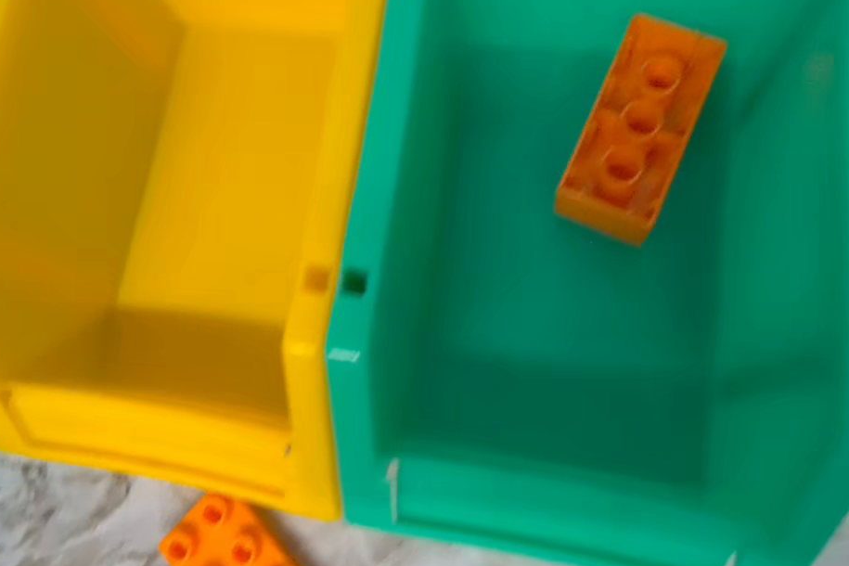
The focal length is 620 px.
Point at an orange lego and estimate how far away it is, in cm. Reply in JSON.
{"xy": [615, 183], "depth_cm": 19.6}
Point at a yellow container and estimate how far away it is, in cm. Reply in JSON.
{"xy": [127, 225], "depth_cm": 24.3}
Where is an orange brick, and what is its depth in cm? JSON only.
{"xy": [225, 559], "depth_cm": 21.1}
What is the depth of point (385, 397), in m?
0.170
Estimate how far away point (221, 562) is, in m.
0.210
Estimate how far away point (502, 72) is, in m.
0.232
